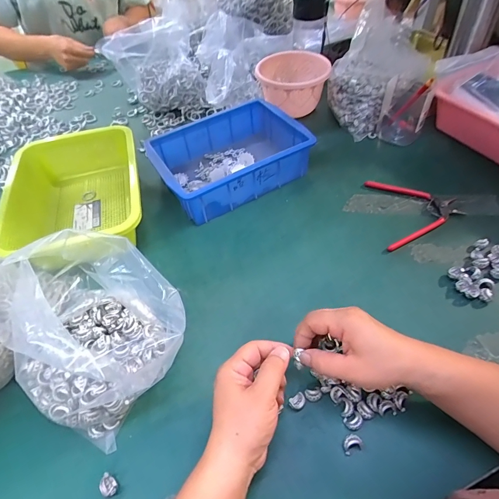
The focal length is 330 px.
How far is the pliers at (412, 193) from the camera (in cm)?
51.1
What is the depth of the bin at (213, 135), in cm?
57.0
